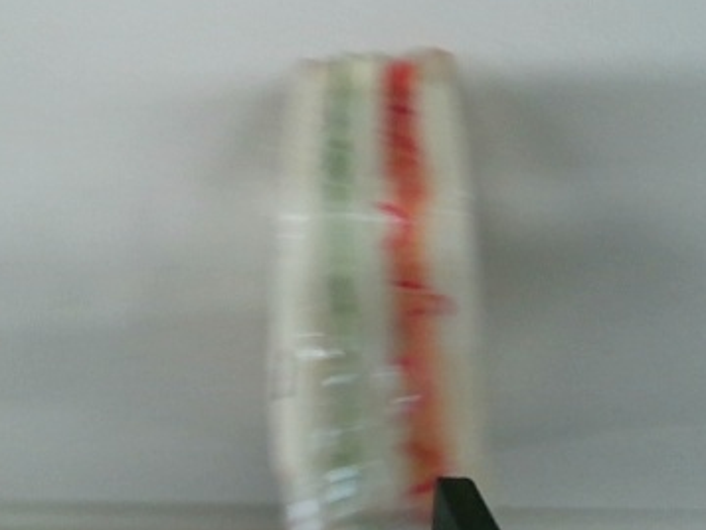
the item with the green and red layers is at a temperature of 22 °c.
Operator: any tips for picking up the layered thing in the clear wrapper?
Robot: grip it gently by its sides so the soft layers don't get squashed.
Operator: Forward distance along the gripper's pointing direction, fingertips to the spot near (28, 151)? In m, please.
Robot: 0.111
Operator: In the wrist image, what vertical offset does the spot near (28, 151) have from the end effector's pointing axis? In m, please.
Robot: up: 0.066
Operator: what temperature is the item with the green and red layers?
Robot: 22 °c
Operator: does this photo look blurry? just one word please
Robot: yes
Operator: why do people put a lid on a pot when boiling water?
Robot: it keeps the heat in so the water boils faster.
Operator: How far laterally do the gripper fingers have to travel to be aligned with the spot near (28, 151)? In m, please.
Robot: left: 0.070
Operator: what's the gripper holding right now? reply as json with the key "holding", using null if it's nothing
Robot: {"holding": null}
